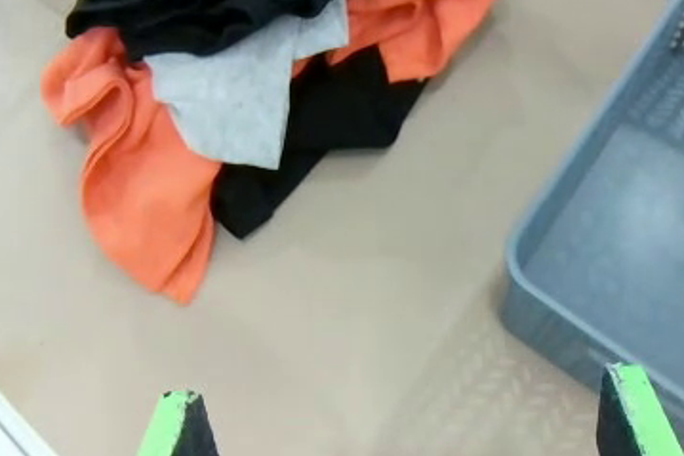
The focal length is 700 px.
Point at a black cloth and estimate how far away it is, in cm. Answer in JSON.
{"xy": [349, 105], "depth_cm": 48.6}
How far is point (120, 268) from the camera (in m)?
0.467
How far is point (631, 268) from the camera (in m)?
0.479
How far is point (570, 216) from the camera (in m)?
0.491
